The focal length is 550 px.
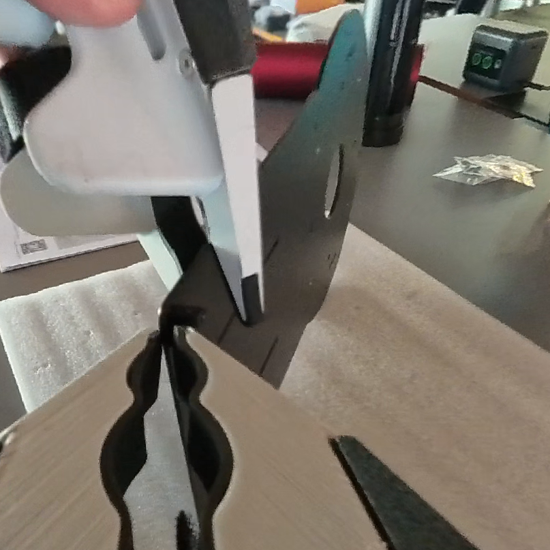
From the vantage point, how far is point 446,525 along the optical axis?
79mm

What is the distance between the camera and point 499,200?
1.715 feet

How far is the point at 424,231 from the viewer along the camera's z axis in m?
0.473

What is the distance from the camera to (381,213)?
19.52 inches

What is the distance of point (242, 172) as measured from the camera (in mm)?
157

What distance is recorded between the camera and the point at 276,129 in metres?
0.669

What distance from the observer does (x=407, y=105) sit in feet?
2.406

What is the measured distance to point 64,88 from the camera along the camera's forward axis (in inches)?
5.44
